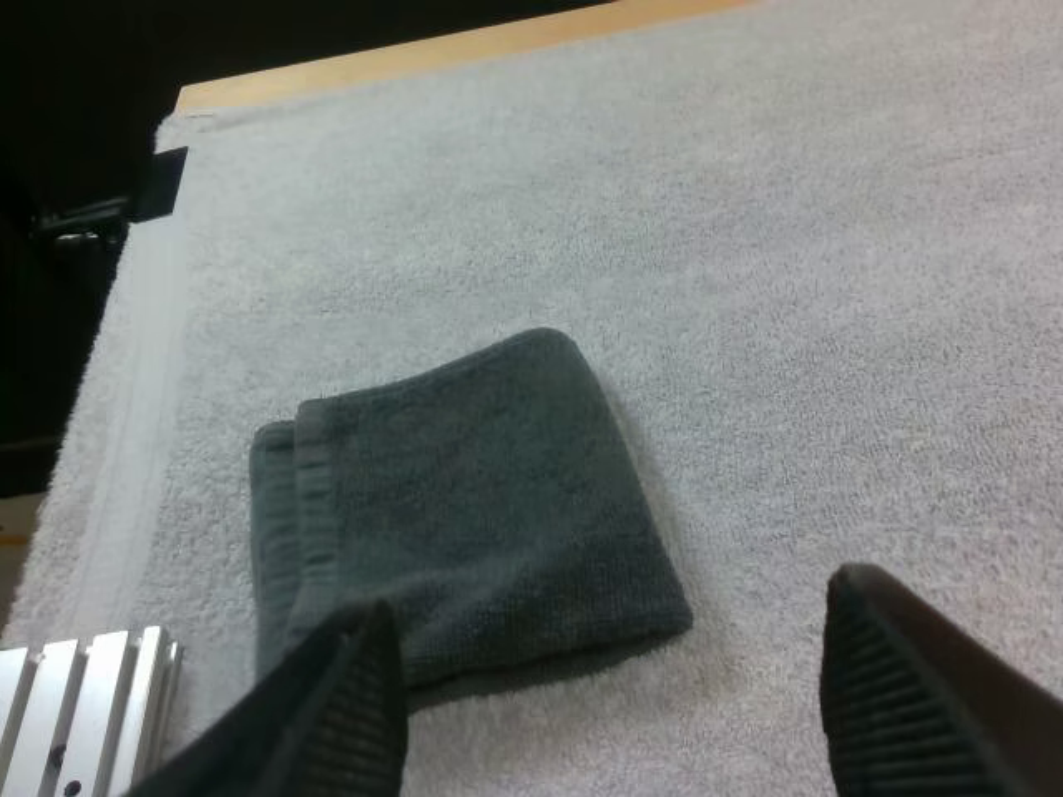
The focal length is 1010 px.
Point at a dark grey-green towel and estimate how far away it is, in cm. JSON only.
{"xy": [467, 493], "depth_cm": 34.5}
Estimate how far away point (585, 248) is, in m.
0.463
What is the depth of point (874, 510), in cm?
34.7
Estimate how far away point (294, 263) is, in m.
0.491
